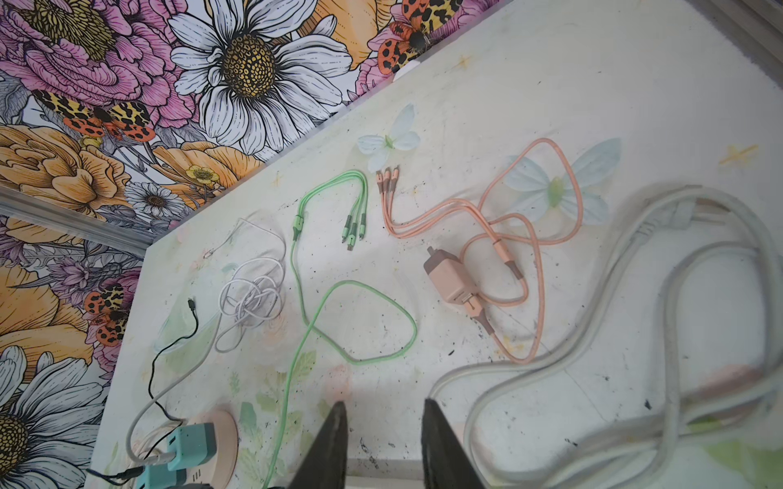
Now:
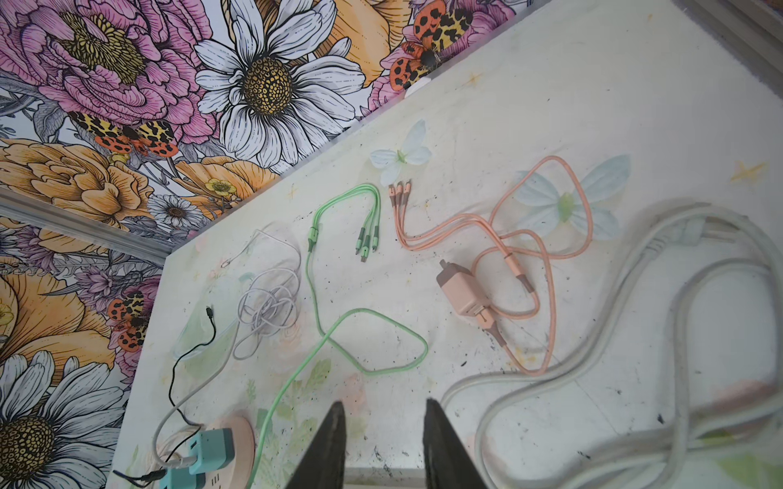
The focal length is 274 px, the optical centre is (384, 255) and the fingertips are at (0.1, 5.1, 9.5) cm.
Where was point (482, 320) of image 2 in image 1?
[470, 307]
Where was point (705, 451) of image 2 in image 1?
[694, 437]
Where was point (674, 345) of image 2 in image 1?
[664, 331]
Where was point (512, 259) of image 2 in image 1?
[500, 246]
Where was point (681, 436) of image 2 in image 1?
[672, 423]
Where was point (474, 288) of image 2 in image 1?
[462, 275]
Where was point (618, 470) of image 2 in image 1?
[609, 459]
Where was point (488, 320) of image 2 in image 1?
[476, 307]
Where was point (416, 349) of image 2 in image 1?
[403, 339]
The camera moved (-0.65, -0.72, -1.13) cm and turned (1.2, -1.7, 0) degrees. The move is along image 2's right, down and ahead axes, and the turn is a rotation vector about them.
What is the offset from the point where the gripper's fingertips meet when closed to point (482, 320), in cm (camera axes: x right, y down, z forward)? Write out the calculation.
Match in image 1: (470, 307)
Lens distortion: small
Without the rotation = (470, 307) rotated by (-1.2, 1.7, 0) degrees = (479, 314)
Disparity in y = 314 − 320 = -6 px, too small to triangulate
Estimated depth ≈ 27.8 cm
Right of the camera ≈ 9.9 cm
Down from the camera ≈ 6.1 cm
From the fingertips = (right, down, depth) − fingertips = (9.9, 6.1, 27.8) − (0.1, 5.1, 9.5) = (9.8, 1.0, 18.3) cm
Between the fingers? no
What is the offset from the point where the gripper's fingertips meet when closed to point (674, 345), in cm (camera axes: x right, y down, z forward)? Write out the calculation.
Match in image 1: (664, 331)
Lens distortion: small
Without the rotation = (664, 331) rotated by (-1.2, 1.7, 0) degrees = (683, 340)
Disparity in x = 683 − 674 = 9 px, too small to triangulate
Estimated depth ≈ 20.7 cm
Right of the camera ≈ 22.0 cm
Down from the camera ≈ 6.3 cm
From the fingertips = (right, down, depth) − fingertips = (22.0, 6.3, 20.7) − (0.1, 5.1, 9.5) = (21.9, 1.2, 11.2) cm
Between the fingers? no
